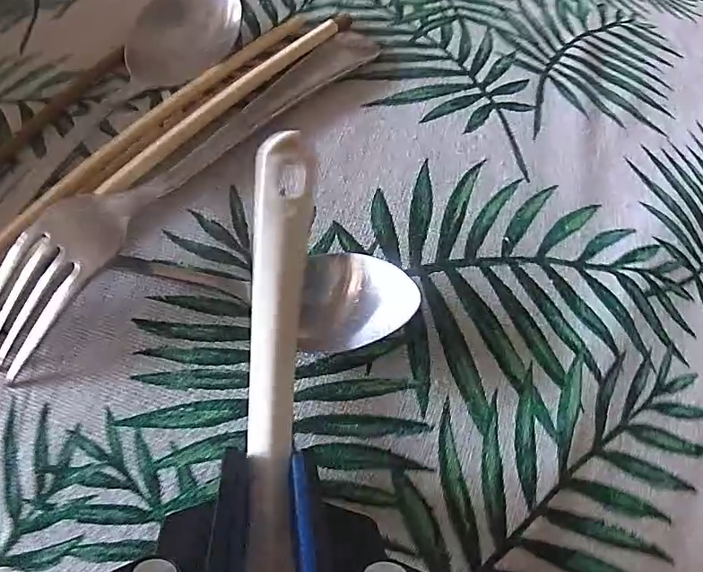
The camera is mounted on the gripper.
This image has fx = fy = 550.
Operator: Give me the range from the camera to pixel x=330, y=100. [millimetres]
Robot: 187 millimetres
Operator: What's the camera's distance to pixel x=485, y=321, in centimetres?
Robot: 15.5 centimetres
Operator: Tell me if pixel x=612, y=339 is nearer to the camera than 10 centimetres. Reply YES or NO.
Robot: NO
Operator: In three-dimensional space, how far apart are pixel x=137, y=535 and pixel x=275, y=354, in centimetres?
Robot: 5.6 centimetres
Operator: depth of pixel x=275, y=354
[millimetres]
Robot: 119 millimetres
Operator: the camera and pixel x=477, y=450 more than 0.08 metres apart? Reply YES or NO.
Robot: YES
